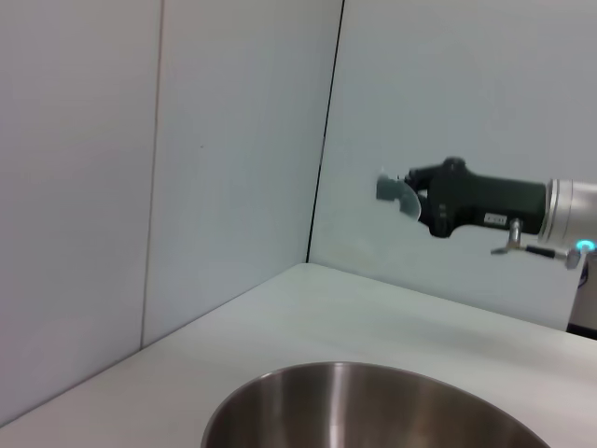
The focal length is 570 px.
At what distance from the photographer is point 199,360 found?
594 mm

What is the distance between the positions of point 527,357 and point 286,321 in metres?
0.294

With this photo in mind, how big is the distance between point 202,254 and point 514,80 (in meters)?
0.469

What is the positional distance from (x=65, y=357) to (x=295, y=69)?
45.9 cm

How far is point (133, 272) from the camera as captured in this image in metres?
0.559

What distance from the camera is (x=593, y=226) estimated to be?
497 mm

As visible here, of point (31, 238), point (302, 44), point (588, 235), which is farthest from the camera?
point (302, 44)

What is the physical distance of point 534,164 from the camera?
30.33 inches

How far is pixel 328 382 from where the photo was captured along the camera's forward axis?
1.380 feet

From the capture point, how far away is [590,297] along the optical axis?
6.578 ft

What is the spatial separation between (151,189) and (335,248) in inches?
17.11

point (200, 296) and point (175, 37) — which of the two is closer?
point (175, 37)

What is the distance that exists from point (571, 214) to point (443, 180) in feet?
0.373

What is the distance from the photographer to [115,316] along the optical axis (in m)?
0.551

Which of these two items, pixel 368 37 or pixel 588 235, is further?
pixel 368 37

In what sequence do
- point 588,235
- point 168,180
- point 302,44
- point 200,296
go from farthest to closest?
point 302,44
point 200,296
point 168,180
point 588,235

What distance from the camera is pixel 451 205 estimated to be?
1.776ft

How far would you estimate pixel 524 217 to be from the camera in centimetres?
51.8

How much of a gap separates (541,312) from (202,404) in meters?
0.518

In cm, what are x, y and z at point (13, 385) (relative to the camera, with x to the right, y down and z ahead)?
(-22.3, 12.7, 46.0)

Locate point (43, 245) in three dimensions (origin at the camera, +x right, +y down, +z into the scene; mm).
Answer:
(-197, 15, 453)

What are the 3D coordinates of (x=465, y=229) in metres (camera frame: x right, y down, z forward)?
(0.251, 0.004, 0.828)

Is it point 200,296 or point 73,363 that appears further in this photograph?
point 200,296
